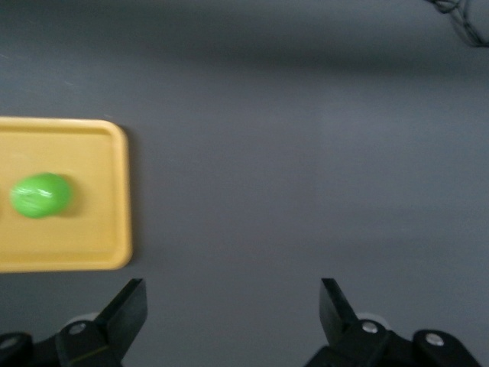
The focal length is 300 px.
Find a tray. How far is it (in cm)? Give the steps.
Position in the image: (87, 237)
Edge pixels: (65, 119), (65, 270)
Size in pixels = 270 - 119 = 151 px
Real size: about 26.7 cm
Distance from the camera = focal length * real size / size in pixels = 300 * 26.7 / 151 = 53.0 cm
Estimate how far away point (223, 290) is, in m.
0.593
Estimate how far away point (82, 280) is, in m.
0.557
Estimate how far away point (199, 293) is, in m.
0.588
